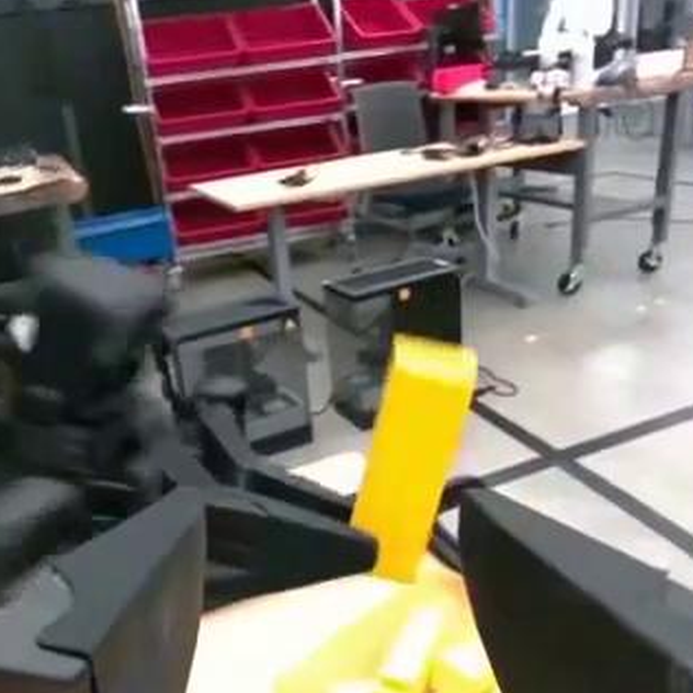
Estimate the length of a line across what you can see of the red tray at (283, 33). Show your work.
Actual size ≈ 58.1 cm
Opposite edges: (237, 39), (329, 27)
Size in pixels = √((329 − 237)² + (39 − 27)²) = 93 px
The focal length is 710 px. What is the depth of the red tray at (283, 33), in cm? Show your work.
Distance from the camera = focal length × actual size ÷ size in pixels = 710 × 58.1 ÷ 93 = 443.6 cm
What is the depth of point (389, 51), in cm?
445.7
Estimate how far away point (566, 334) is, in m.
3.187
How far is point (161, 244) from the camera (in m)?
3.930
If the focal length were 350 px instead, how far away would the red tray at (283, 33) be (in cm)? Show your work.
Distance from the camera = focal length × actual size ÷ size in pixels = 350 × 58.1 ÷ 93 = 218.7 cm
